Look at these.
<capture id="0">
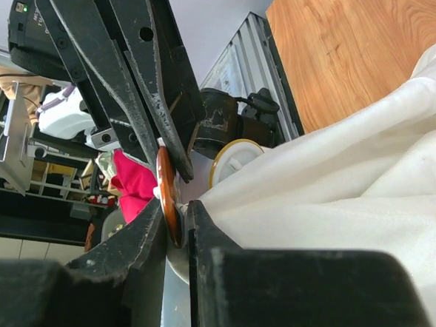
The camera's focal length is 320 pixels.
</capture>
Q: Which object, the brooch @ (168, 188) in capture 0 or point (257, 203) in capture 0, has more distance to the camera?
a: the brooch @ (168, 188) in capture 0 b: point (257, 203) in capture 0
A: b
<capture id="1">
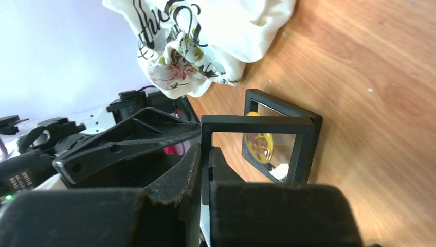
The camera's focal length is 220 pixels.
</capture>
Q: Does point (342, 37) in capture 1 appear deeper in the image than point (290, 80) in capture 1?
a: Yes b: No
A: b
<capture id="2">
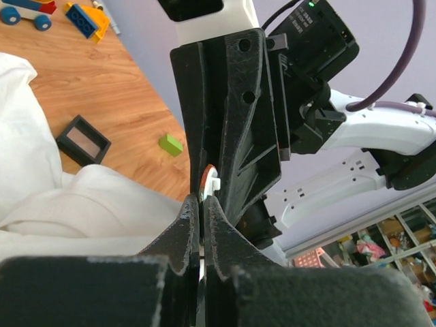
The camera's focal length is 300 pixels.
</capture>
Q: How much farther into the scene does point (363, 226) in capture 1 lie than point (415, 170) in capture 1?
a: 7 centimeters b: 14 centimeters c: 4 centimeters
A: c
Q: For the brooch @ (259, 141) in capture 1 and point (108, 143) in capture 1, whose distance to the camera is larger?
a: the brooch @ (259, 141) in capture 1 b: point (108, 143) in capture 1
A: b
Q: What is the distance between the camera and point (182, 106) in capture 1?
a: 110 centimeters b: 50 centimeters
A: b
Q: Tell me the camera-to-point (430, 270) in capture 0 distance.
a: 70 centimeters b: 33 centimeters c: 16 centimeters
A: c
